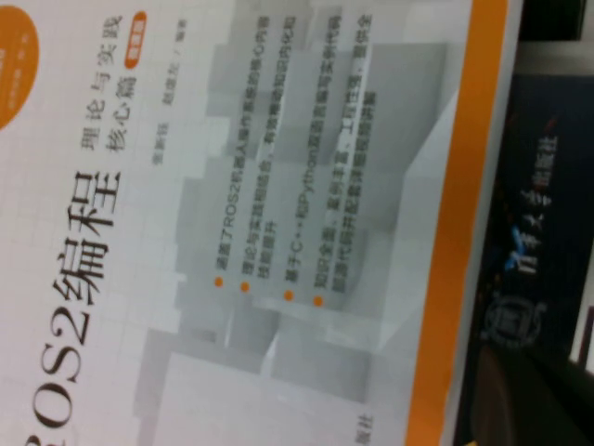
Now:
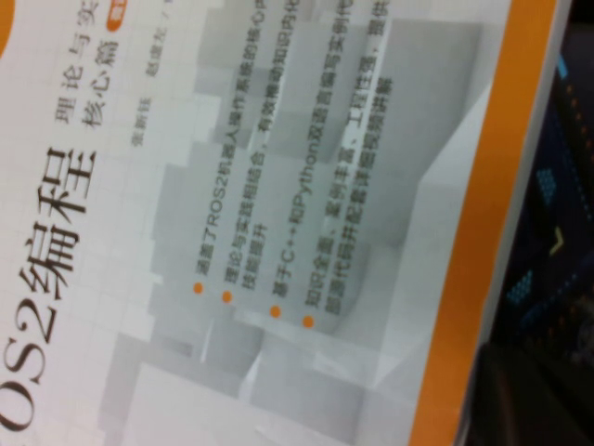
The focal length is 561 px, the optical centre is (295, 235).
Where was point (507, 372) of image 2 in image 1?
on the gripper
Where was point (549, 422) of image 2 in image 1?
on the gripper
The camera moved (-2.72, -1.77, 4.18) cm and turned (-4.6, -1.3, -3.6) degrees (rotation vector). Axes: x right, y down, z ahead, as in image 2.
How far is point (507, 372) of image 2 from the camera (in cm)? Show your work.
In image 1: it moves with the camera, so can't triangulate
Depth ≈ 10.1 cm
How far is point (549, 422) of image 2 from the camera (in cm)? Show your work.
In image 1: it moves with the camera, so can't triangulate
Depth ≈ 8.4 cm
